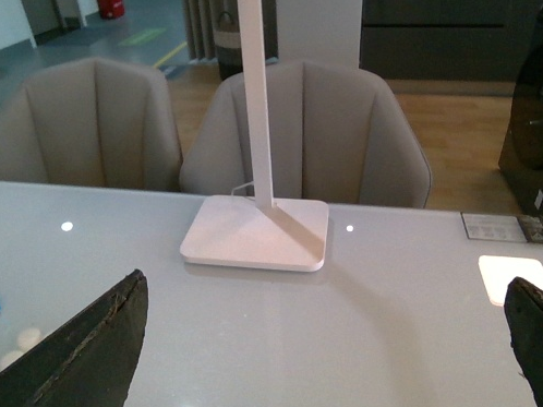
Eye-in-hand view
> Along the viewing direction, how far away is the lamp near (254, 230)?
28.2in
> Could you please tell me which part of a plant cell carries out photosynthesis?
Photosynthesis takes place in the chloroplasts.
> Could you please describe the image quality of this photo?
The photo looks somewhat soft and low in resolution, though the main objects are still easy to make out.
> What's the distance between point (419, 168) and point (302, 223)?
11.5in
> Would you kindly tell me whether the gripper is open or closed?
The gripper is open, with its two dark fingers spread wide apart at the left and right edges.
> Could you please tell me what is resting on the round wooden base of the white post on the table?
The white post's base is actually a white, rounded rectangular plate rather than a round wooden one, and nothing appears to be resting on it apart from the post itself.
